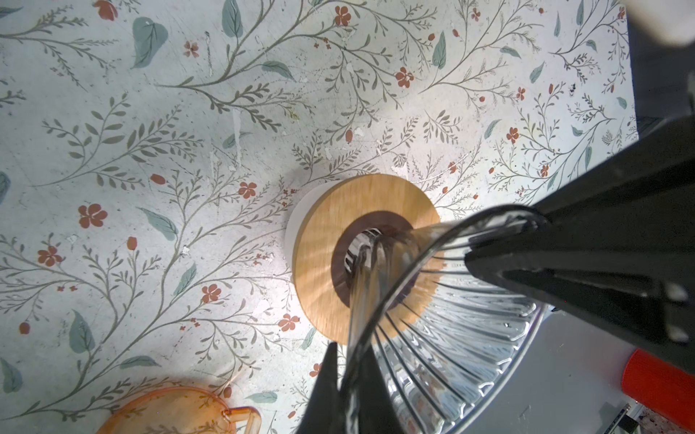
Prompt: Let me know the depth of the wooden collar at 323,241.
Response: I'd estimate 13.3 cm.

Prompt: How far away from the viewer does the point at 402,69 sit?
Response: Close to 23.9 cm.

Prompt: Give me the range from the camera to the point at 142,331.
Response: About 19.4 cm from the camera.

Prompt: From the camera's point of view, is the point at 573,213 more than 16 cm away? Write 1 for yes and 0 for no.
Response: 0

Prompt: How much distance separates the camera from the point at 80,28?
Response: It's 15.8 cm away.

Prompt: I'm checking: the point at 459,161 further than 20 cm from the camera? Write 1 for yes and 0 for no.
Response: 1

Prompt: Taking 10 cm as the threshold, is the point at 113,302 beyond it from the camera? Write 1 for yes and 0 for no.
Response: 1

Prompt: Depth reading at the point at 263,365?
Response: That's 23.3 cm.

